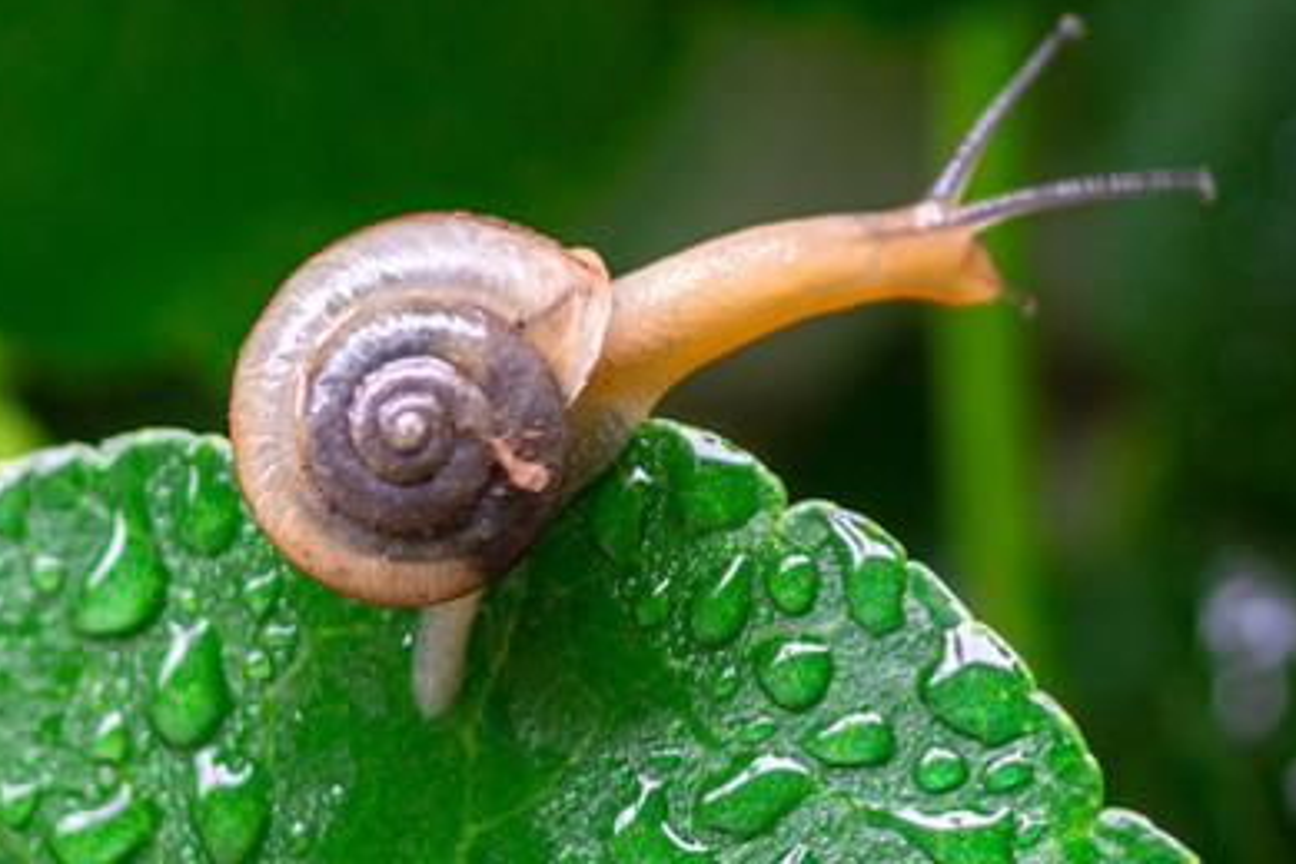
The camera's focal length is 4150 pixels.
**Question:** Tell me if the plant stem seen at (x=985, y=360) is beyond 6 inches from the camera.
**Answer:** Yes.

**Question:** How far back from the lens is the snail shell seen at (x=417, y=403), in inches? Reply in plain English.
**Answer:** Seen from the camera, the snail shell seen at (x=417, y=403) lies at a depth of 5.3 inches.

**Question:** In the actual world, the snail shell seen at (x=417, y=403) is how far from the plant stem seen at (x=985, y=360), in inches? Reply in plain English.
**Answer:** The snail shell seen at (x=417, y=403) and the plant stem seen at (x=985, y=360) are 2.2 inches apart.

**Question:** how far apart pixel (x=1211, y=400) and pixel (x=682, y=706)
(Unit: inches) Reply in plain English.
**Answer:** distance from pixel (x=1211, y=400) to pixel (x=682, y=706) is roughly 3.3 inches

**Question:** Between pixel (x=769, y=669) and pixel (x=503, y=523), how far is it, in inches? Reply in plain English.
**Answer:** Going straight from pixel (x=503, y=523) to pixel (x=769, y=669) covers 0.4 inches.

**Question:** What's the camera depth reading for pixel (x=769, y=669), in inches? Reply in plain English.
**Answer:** Looking through the camera, pixel (x=769, y=669) is about 4.9 inches away.

